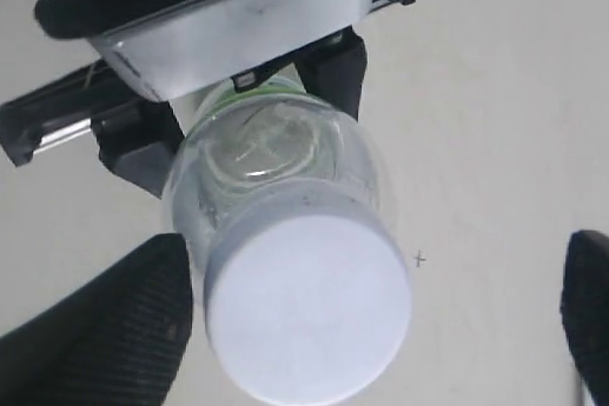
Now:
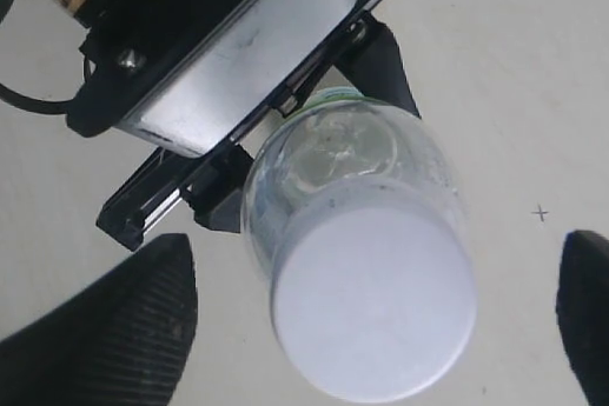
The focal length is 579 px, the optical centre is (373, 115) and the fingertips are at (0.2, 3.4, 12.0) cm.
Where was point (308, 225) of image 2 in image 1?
[270, 217]
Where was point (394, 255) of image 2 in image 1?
[344, 269]
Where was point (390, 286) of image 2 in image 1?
[332, 297]
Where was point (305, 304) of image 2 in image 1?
[246, 295]
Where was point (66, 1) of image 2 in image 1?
out of view
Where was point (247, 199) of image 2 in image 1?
[181, 165]
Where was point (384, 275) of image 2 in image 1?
[329, 285]
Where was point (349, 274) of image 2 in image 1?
[296, 276]
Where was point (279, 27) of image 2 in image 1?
[292, 8]
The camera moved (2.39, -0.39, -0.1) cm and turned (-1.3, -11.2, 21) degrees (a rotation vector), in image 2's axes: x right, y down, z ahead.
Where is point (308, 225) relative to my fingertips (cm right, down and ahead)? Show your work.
In image 1: (270, 217)
Lens distortion: small
Corrected for the turn = (270, 217) rotated by (1.3, 11.2, -21) degrees = (422, 212)
Parallax in x = 422 − 308 = 114 px
Pixels from centre = 422 − 373 = 49 px
Depth = (focal length × move right − pixels from centre × move ahead) ÷ parallax = (579 × 2.39 − 49 × (-0.1)) ÷ 114 = (1383.81 − (-4.9)) ÷ 114 = 1388.71 ÷ 114 = 12.2 cm
Right of the camera = (x − centre x) × depth ÷ focal length = (308 − 373) × 12.2 ÷ 579 = -1.4 cm
Down from the camera = (y − centre y) × depth ÷ focal length = (225 − 115) × 12.2 ÷ 579 = 2.3 cm
Offset = (right, down, depth) − fingertips = (-1.4, 2.3, 12.2) − (0.2, 3.4, 12.0) = (-1.6, -1.1, 0.2) cm
Between the fingers? yes
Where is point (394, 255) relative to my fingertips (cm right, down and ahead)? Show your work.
In image 1: (344, 269)
Lens distortion: small
Corrected for the turn = (344, 269) rotated by (1.3, 11.2, -21) degrees = (511, 237)
Parallax in x = 511 − 394 = 117 px
Pixels from centre = 511 − 373 = 138 px
Depth = (focal length × move right − pixels from centre × move ahead) ÷ parallax = (579 × 2.39 − 138 × (-0.1)) ÷ 117 = (1383.81 − (-13.8)) ÷ 117 = 1397.61 ÷ 117 = 11.9 cm
Right of the camera = (x − centre x) × depth ÷ focal length = (394 − 373) × 11.9 ÷ 579 = 0.4 cm
Down from the camera = (y − centre y) × depth ÷ focal length = (255 − 115) × 11.9 ÷ 579 = 2.9 cm
Offset = (right, down, depth) − fingertips = (0.4, 2.9, 11.9) − (0.2, 3.4, 12.0) = (0.2, -0.5, -0.1) cm
Between the fingers? yes
